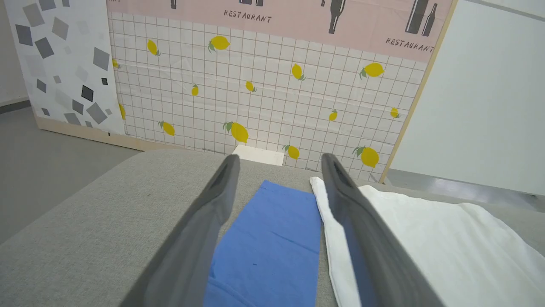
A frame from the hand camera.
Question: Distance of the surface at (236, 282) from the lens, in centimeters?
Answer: 21.1

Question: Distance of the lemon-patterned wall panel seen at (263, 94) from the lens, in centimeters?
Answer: 87.2

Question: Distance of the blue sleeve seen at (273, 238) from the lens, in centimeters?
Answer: 26.6

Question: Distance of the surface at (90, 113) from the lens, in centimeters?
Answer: 103.4

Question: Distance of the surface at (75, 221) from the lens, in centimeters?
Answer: 26.0

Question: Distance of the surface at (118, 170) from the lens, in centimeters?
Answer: 37.7

